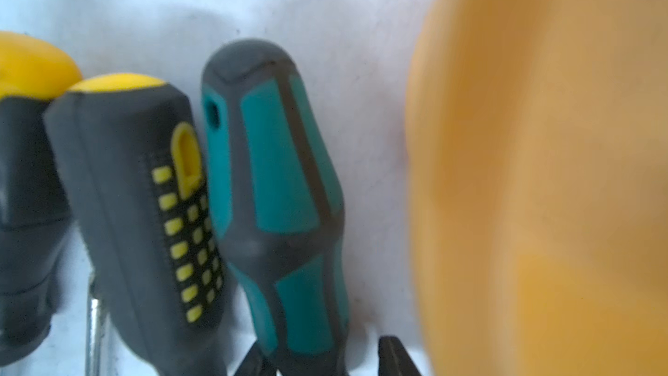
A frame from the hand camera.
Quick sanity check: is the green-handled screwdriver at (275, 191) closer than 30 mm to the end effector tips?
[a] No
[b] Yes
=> a
